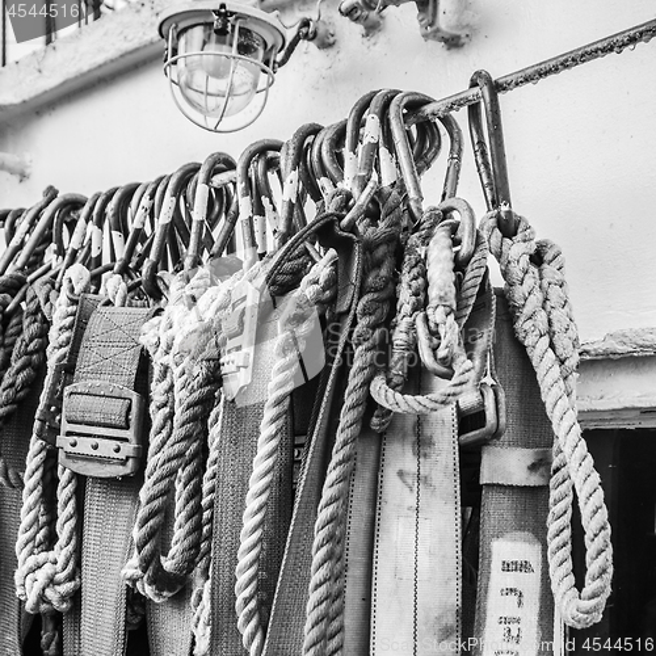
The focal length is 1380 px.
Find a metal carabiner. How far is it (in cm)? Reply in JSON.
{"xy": [496, 152], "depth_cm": 132.3}
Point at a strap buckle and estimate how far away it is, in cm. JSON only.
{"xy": [101, 438], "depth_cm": 143.4}
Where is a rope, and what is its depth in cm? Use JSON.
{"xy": [560, 406], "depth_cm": 116.9}
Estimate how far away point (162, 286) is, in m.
1.55
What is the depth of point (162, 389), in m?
1.37
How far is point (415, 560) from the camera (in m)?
1.18
